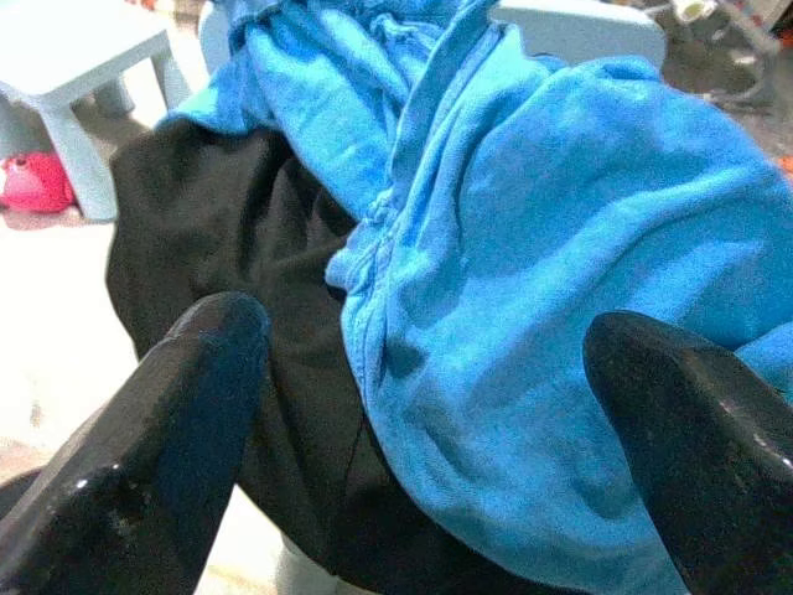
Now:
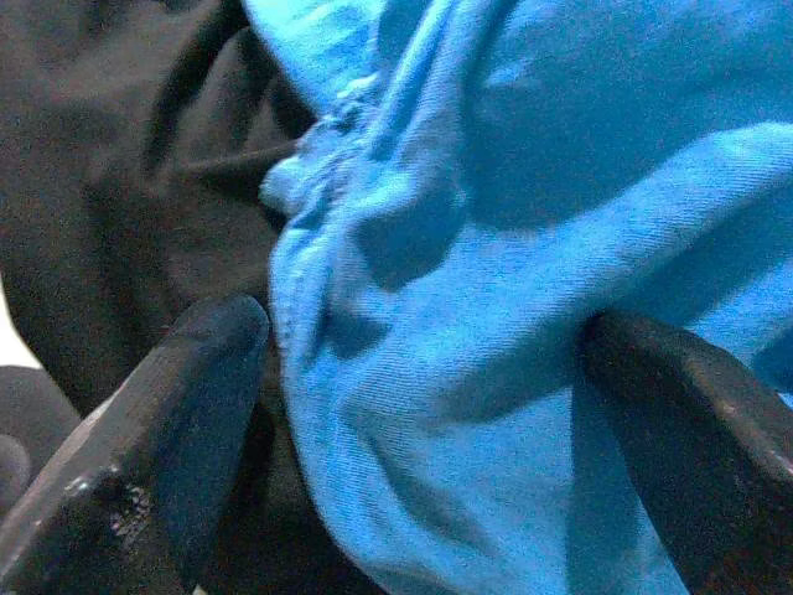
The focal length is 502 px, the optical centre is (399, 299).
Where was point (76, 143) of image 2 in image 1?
[185, 260]
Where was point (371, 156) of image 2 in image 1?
[401, 243]
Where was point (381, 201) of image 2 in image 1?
[411, 271]
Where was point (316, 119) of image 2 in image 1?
[358, 221]
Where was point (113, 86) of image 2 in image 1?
[206, 217]
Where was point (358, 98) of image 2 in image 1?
[384, 205]
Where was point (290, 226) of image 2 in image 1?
[350, 295]
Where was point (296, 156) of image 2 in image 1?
[347, 248]
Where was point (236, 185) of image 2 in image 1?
[307, 273]
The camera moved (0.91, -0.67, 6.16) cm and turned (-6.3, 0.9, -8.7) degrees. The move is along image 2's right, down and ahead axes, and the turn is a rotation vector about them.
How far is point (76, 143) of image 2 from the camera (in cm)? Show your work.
Match in image 1: (185, 260)
Lens distortion: small
With the camera's turn undone = (185, 260) rotated by (6.3, -0.9, 8.7) degrees = (184, 170)
Parallax in x = 184 - 76 = 108 px
Pixels from centre = 184 - 399 = -215 px
Depth = (focal length * move right - pixels from centre * move ahead) / parallax = (502 * 0.91 - (-215) * 6.16) / 108 = (456.82 - (-1324.4)) / 108 = 1781.22 / 108 = 16.5 cm
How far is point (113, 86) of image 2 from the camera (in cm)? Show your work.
Match in image 1: (206, 217)
Lens distortion: small
With the camera's turn undone = (206, 217) rotated by (6.3, -0.9, 8.7) degrees = (211, 128)
Parallax in x = 211 - 113 = 98 px
Pixels from centre = 211 - 399 = -188 px
Depth = (focal length * move right - pixels from centre * move ahead) / parallax = (502 * 0.91 - (-188) * 6.16) / 98 = (456.82 - (-1158.08)) / 98 = 1614.9 / 98 = 16.5 cm
